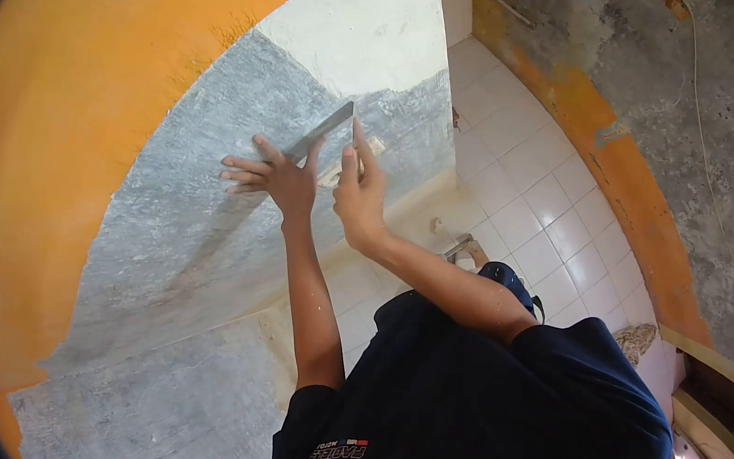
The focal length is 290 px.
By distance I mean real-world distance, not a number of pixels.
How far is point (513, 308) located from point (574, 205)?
5.951ft

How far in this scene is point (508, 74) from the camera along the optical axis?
1690mm

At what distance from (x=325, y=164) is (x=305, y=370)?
369 mm

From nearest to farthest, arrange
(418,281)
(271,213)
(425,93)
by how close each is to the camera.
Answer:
(418,281) → (425,93) → (271,213)

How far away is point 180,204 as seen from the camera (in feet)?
1.21

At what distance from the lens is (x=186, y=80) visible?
0.653 ft

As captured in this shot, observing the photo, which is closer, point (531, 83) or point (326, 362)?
point (326, 362)

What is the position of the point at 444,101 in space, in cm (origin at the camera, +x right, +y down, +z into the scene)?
(16.1, -26.7, 54.1)

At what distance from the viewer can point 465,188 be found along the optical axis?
6.206ft

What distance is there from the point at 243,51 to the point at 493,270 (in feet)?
1.81

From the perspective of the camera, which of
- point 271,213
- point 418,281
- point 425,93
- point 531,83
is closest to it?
point 418,281

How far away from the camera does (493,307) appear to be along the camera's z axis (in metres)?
0.34

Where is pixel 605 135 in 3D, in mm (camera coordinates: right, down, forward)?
(1369, -538, 1146)

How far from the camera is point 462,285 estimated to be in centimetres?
34.3

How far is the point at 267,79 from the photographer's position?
0.27 meters

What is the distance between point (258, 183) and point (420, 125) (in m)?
0.37

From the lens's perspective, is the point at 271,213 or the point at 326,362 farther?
the point at 271,213

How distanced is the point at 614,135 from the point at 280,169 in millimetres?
1682

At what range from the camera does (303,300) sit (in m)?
0.41

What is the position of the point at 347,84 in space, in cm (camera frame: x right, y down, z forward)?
(-2.8, -19.7, 35.4)

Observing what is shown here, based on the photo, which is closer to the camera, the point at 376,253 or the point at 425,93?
the point at 376,253

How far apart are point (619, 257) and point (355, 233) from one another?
213.1cm

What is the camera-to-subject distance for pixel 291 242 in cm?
44.8
